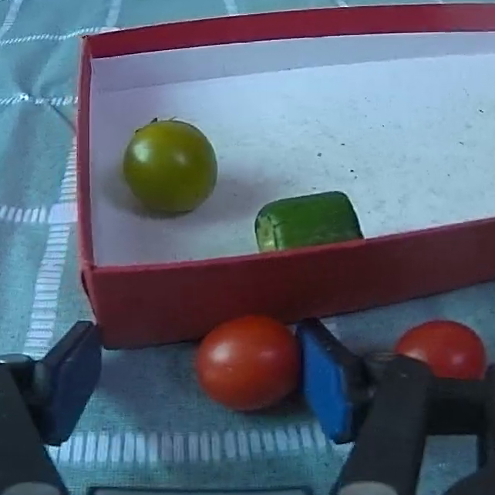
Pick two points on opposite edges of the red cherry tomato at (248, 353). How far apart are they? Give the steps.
True size: about 2.6 cm
Edge pixels: (248, 315), (248, 412)
Apparent size = 412 - 315 = 97 px
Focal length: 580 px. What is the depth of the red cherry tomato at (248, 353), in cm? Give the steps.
Depth = focal length * true size / apparent size = 580 * 2.6 / 97 = 15.5 cm
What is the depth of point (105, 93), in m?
0.312
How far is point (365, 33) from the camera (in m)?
0.327
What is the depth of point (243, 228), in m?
0.215
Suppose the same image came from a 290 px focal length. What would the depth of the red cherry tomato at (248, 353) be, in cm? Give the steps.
Depth = focal length * true size / apparent size = 290 * 2.6 / 97 = 7.8 cm
